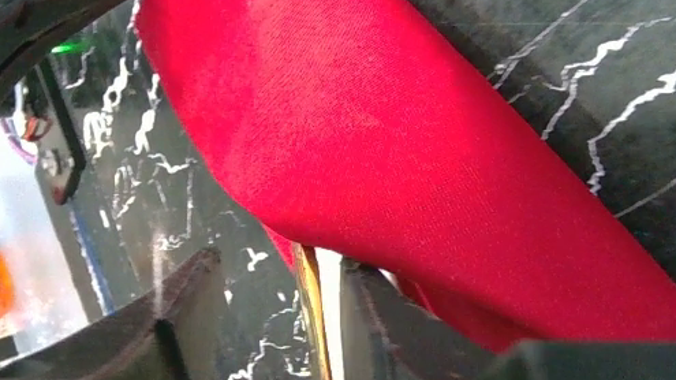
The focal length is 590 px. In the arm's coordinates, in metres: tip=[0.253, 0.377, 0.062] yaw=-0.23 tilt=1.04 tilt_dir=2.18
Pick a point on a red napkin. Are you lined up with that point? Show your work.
Red napkin: at (359, 137)
Where the gripper would land if lowered straight down: (395, 225)
Offset right in the picture ~ 0.015 m (as if seen from straight overhead; perspective puts the point's pixel left of the landing spot)
Offset up in the picture ~ 0.032 m
Picture right, in the arm's axes = (cos(yaw), sin(yaw)) = (cos(-0.23), sin(-0.23)) = (0.974, -0.228)
Picture up, in the arm's axes = (-sin(yaw), cos(yaw)) = (0.228, 0.974)
Move = offset right * picture right + offset up * picture up = 0.015 * (0.974, -0.228) + 0.032 * (0.228, 0.974) = (0.022, 0.028) m
New position = tip + move = (0.253, 0.377) + (0.022, 0.028) = (0.275, 0.405) m
Distance to move = sqrt(0.022**2 + 0.028**2) = 0.036 m
Lined up (within 0.02 m)? 0.036 >= 0.02, so no
